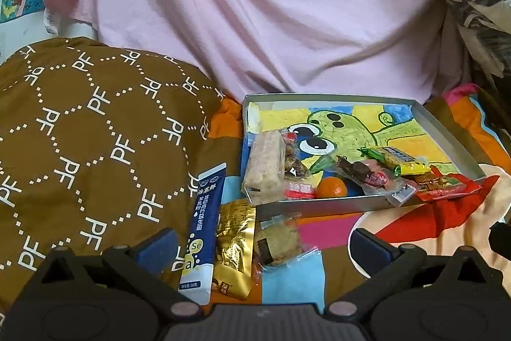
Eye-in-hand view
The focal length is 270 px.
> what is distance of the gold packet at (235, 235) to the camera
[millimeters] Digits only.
258
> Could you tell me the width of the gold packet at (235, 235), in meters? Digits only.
0.036
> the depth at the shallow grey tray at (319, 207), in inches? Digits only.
11.5
